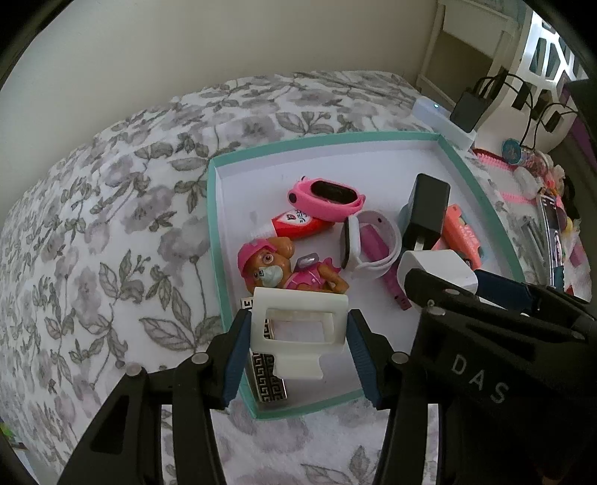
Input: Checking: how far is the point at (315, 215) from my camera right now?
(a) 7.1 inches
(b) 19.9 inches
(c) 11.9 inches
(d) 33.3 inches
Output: (a) 7.1 inches
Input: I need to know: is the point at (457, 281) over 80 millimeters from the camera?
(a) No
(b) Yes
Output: (b) Yes
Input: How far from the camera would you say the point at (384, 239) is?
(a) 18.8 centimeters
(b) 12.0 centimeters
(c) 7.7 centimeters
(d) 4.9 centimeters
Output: (a) 18.8 centimeters
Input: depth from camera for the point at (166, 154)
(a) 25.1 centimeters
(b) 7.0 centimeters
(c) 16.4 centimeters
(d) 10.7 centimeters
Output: (a) 25.1 centimeters
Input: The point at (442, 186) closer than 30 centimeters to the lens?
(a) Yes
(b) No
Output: (a) Yes
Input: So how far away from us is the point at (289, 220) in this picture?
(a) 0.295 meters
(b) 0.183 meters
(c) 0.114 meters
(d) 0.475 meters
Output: (b) 0.183 meters
